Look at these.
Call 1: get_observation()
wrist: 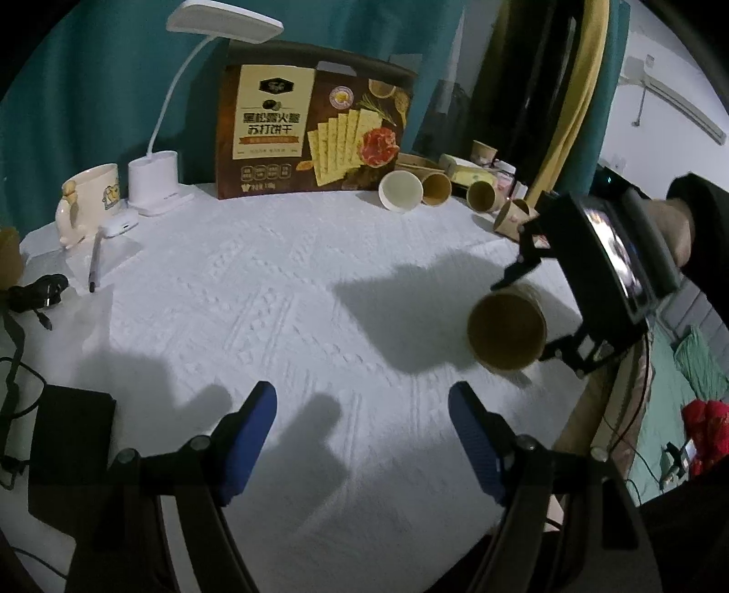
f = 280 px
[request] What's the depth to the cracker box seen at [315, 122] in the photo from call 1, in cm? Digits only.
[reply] 36.0
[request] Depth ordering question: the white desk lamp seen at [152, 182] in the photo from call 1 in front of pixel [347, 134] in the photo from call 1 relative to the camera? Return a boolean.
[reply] True
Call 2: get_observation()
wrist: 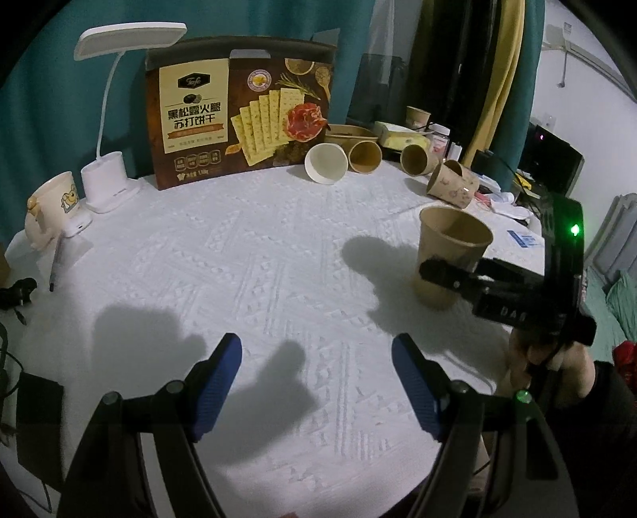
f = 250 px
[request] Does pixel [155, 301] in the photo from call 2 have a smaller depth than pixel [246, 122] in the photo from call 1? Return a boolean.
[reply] True
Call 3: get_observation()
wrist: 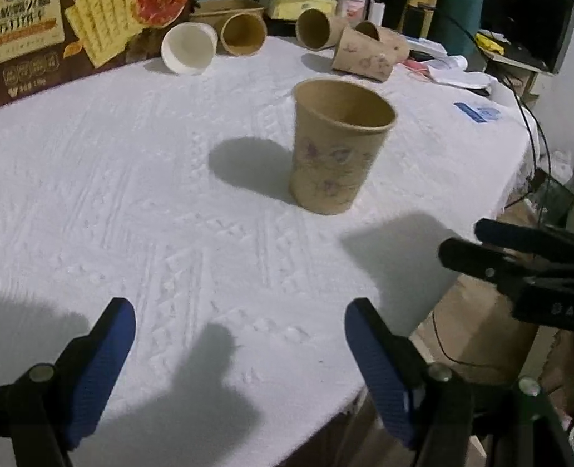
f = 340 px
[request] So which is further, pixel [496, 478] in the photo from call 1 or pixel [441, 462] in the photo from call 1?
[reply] pixel [441, 462] in the photo from call 1
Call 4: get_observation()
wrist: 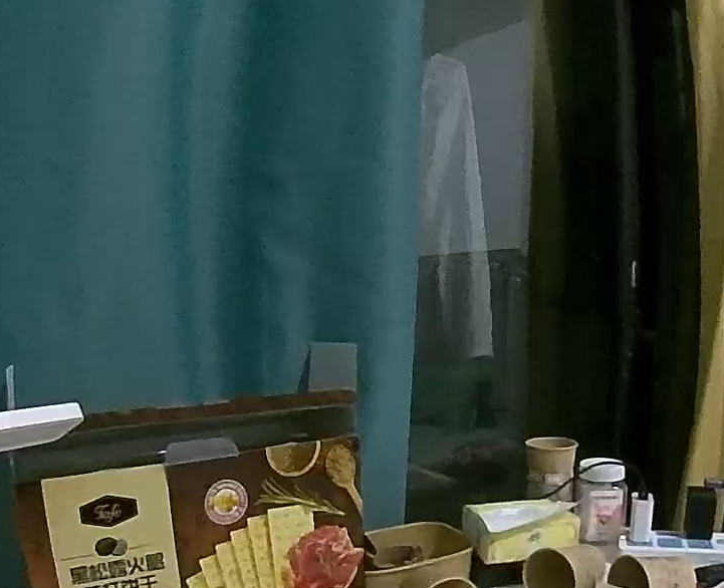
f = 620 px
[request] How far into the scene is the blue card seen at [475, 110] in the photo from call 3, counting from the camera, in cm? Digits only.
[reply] 45.9
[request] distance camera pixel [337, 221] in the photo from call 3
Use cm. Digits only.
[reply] 26.0
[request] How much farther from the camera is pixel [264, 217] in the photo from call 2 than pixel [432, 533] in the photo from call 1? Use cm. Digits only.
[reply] 18.5
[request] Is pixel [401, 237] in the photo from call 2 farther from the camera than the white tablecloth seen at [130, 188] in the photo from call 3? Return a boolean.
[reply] True
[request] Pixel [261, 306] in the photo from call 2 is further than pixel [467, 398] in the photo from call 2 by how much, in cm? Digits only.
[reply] 15.0
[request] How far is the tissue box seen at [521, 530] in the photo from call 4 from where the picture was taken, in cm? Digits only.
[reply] 65.5
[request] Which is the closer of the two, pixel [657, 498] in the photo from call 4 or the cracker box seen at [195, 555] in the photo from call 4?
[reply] cracker box seen at [195, 555] in the photo from call 4
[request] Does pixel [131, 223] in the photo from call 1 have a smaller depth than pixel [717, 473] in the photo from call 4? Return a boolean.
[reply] True
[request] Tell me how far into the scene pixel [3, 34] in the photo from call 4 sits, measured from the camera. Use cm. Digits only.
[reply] 49.4
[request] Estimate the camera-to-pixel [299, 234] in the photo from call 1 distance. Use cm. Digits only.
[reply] 33.1
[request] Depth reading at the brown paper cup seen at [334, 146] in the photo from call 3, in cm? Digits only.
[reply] 20.8
